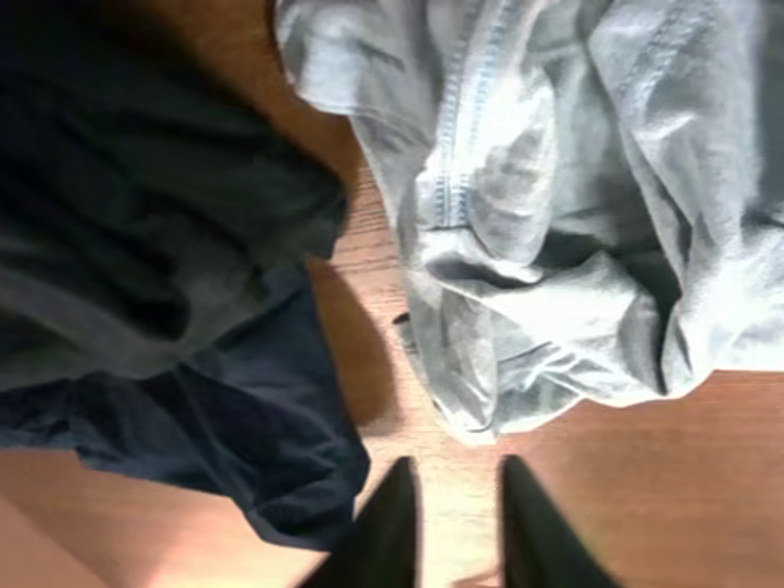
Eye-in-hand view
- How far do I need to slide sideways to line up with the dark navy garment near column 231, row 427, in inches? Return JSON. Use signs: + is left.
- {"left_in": 4.8}
